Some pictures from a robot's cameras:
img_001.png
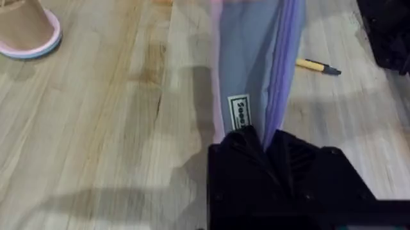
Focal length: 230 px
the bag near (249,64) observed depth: 19.4 cm
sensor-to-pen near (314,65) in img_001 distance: 38.6 cm
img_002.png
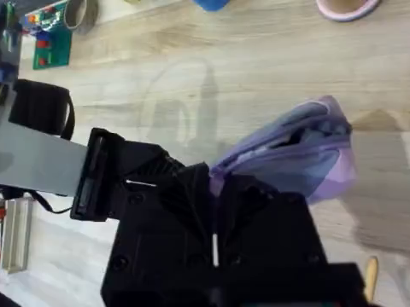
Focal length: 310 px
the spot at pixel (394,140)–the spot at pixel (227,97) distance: 23.8 cm
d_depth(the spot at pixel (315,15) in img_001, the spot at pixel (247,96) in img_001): 25.7 cm
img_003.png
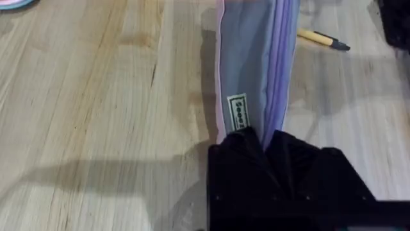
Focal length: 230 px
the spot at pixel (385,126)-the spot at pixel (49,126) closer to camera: the spot at pixel (49,126)
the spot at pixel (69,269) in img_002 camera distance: 69.2 cm
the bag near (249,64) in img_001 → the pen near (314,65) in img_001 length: 24.5 cm
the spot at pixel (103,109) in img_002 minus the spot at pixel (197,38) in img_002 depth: 13.3 cm
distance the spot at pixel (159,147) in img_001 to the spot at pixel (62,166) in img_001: 10.8 cm
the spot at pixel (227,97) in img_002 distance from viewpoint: 48.7 cm
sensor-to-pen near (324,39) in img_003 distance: 35.9 cm
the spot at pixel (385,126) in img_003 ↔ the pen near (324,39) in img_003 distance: 16.0 cm
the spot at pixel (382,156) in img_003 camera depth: 33.3 cm
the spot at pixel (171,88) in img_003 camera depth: 28.1 cm
